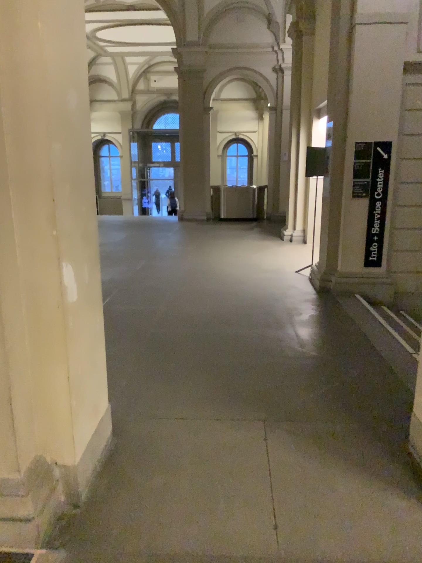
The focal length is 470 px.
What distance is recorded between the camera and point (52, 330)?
2.02m

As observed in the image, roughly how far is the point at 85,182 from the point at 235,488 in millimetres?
1683

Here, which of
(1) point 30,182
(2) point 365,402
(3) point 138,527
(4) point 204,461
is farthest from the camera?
(2) point 365,402

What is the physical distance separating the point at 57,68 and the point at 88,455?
1745 mm

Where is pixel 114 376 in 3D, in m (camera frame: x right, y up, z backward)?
(-0.73, -0.77, -3.58)

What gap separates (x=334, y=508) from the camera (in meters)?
2.19

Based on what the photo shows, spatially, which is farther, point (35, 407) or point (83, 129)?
point (83, 129)

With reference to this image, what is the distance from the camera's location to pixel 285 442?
8.95ft

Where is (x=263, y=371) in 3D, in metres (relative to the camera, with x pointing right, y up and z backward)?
(0.42, -0.75, -3.65)

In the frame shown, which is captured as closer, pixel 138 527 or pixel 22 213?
pixel 22 213

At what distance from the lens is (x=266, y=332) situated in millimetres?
4500

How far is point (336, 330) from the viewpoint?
14.9 feet

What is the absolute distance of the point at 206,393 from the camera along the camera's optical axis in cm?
331

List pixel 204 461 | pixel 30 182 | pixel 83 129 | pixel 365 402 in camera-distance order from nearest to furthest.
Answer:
pixel 30 182 → pixel 83 129 → pixel 204 461 → pixel 365 402

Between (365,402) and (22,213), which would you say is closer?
(22,213)

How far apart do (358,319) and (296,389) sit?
6.03 ft

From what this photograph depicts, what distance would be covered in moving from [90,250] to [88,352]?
502 mm

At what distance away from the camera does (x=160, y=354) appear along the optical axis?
13.1ft

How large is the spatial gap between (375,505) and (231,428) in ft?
3.09

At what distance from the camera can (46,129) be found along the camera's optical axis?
1.83m

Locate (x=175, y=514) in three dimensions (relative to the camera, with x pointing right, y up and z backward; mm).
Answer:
(-157, -1096, -2150)

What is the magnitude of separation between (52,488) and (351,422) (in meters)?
1.79

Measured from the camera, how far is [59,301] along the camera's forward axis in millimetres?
2012
